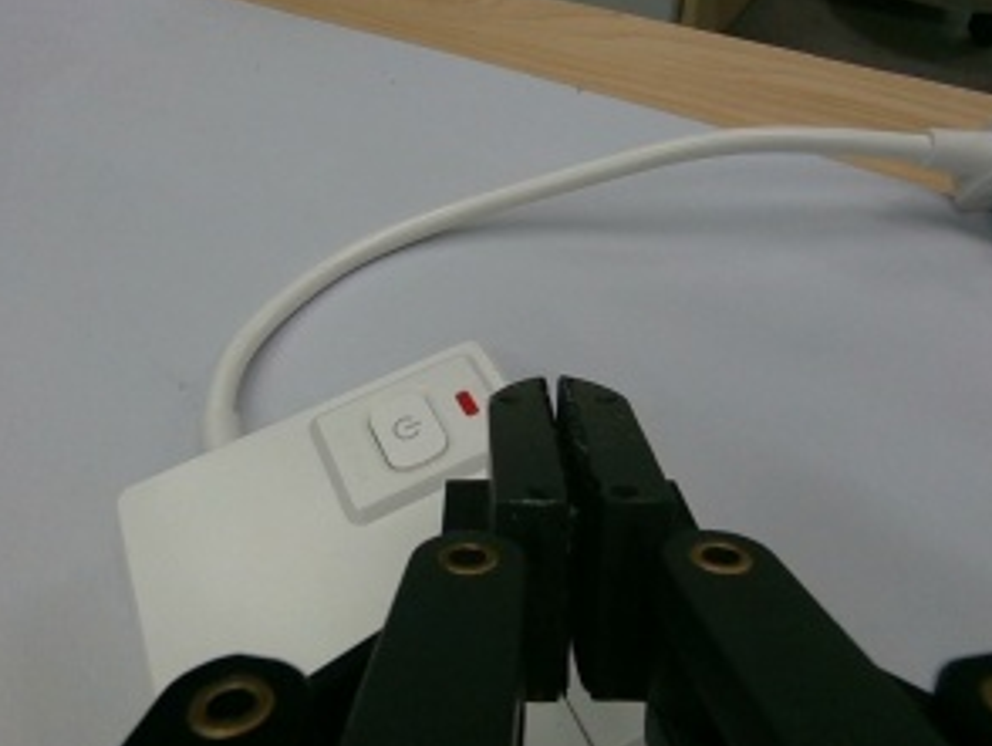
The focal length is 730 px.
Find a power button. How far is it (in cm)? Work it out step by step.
Location: (406, 430)
Endpoints: (379, 444), (434, 417)
Size in pixels = sqrt((434 - 379)^2 + (444 - 417)^2) = 61 px
Real size ≈ 1.2 cm
Distance from the camera = focal length * real size / size in pixels = 730 * 1.2 / 61 = 14.4 cm
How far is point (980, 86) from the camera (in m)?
1.276
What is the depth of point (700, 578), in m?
0.068
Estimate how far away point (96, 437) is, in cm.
19.0
